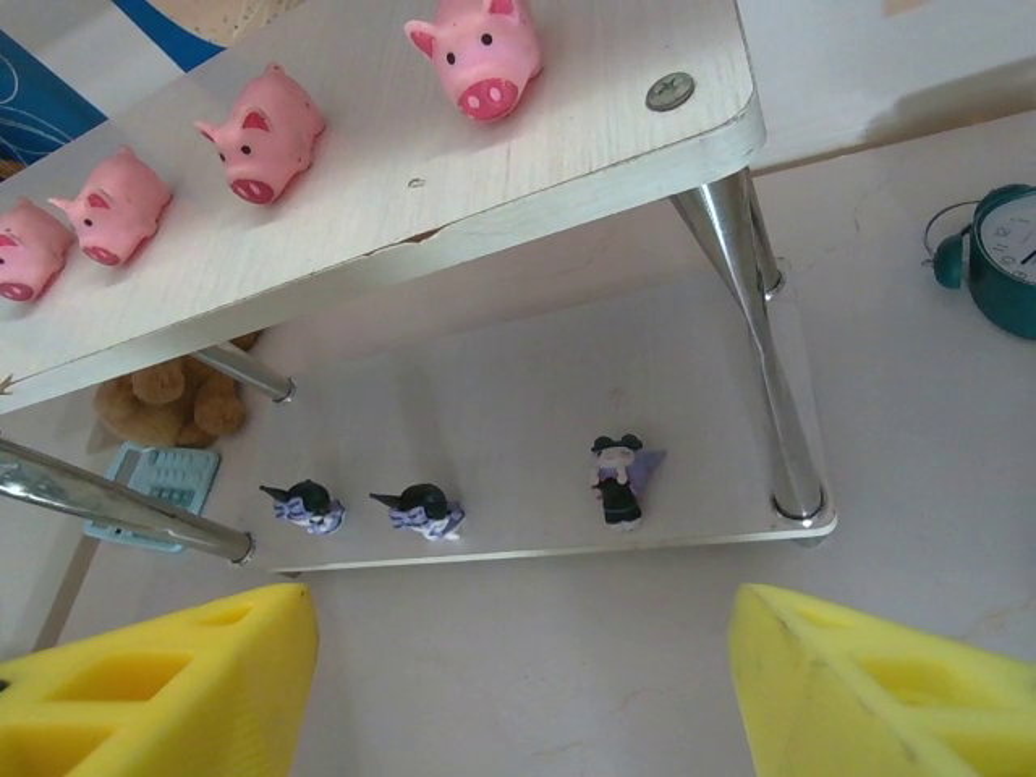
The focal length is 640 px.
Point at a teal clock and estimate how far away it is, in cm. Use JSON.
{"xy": [991, 254], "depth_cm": 39.9}
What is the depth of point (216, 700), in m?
0.065
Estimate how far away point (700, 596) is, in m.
0.433
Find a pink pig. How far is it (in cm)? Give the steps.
Position in the image: (267, 136)
Endpoints: (226, 169), (312, 100)
Span in the image = sqrt((312 - 226)^2 + (169 - 100)^2) = 110 px
Actual span ≈ 4.0 cm
Distance = focal length * actual span / span in the image = 640 * 4.0 / 110 = 23.3 cm
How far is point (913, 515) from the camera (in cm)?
39.6
